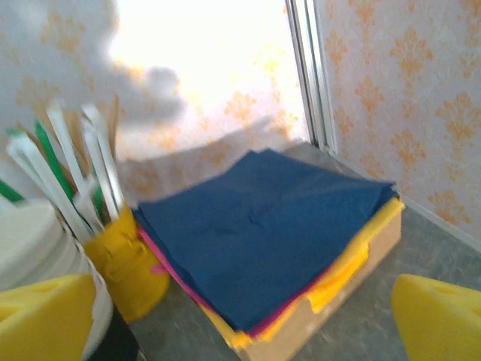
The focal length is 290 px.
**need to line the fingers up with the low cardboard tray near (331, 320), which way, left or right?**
right

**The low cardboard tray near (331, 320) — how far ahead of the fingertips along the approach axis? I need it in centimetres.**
11.1

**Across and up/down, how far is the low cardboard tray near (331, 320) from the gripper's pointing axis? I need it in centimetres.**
7.9 to the right, 15.7 down

